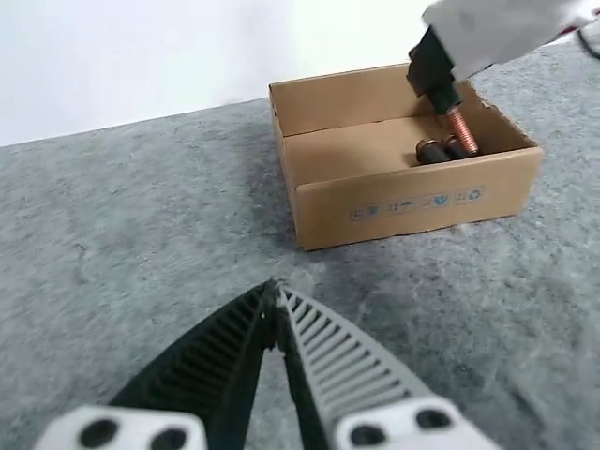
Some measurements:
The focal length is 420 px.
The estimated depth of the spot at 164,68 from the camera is 409 millimetres.
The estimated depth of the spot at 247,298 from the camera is 121 millimetres.
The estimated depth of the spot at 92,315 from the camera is 253 millimetres.
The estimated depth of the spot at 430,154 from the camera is 315 millimetres.
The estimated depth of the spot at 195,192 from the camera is 336 millimetres.
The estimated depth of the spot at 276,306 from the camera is 121 millimetres.
